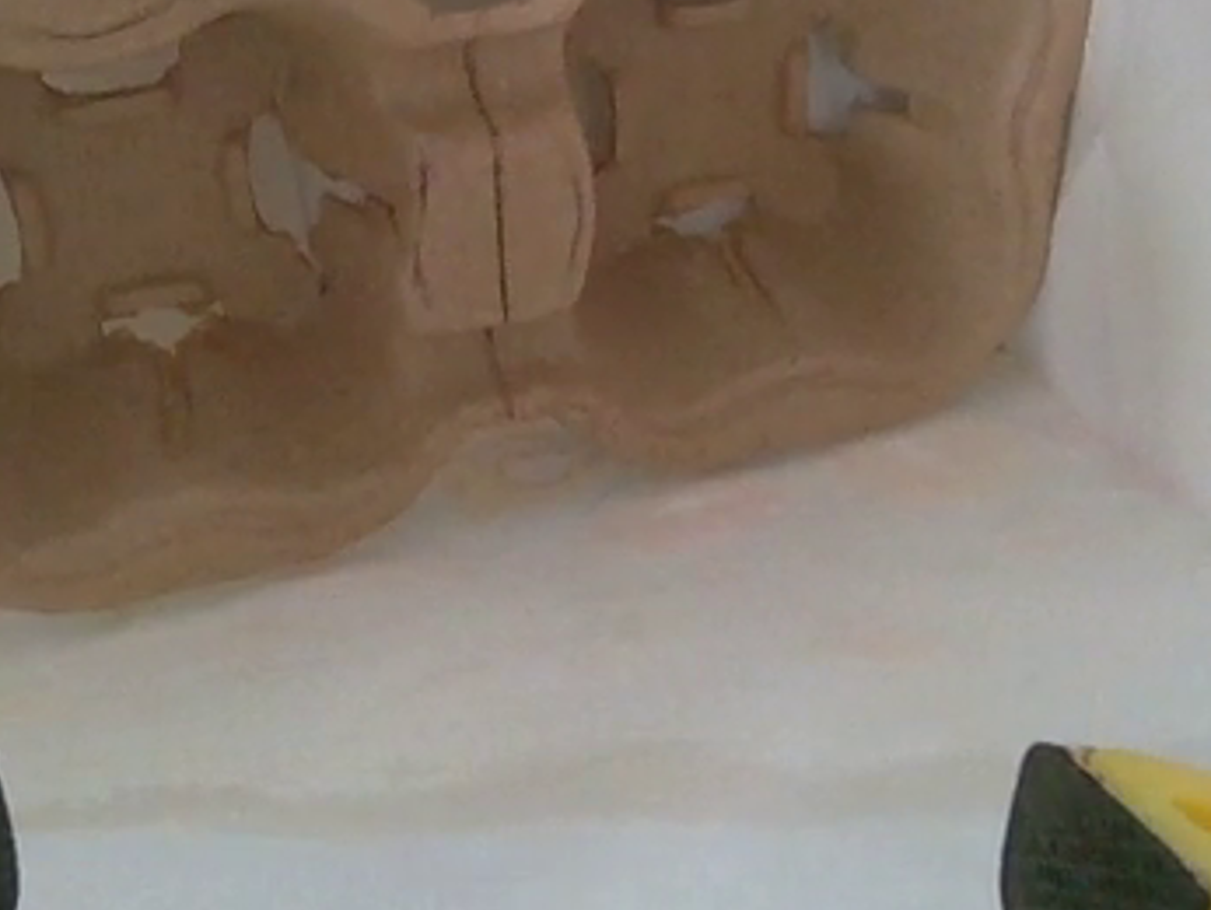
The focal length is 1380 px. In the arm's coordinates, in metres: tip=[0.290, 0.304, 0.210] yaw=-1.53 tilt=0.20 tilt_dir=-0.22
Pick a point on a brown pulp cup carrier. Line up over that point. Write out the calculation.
Brown pulp cup carrier: at (435, 250)
Spot straight below the gripper: (456, 310)
Error right in the picture: about -0.003 m
Error up in the picture: about 0.011 m
Picture right, in the arm's axes = (cos(yaw), sin(yaw)) = (cos(-1.53), sin(-1.53)) = (0.041, -0.999)
Picture up, in the arm's axes = (-sin(yaw), cos(yaw)) = (0.999, 0.041)
Move = error right * picture right + error up * picture up = -0.003 * (0.041, -0.999) + 0.011 * (0.999, 0.041) = (0.011, 0.003) m
Goal = tip + move = (0.290, 0.304) + (0.011, 0.003) = (0.301, 0.307) m
Length of the move = sqrt(0.011^2 + 0.003^2) = 0.011 m
Already lined up (within 0.02 m)? 0.011 < 0.02, so yes
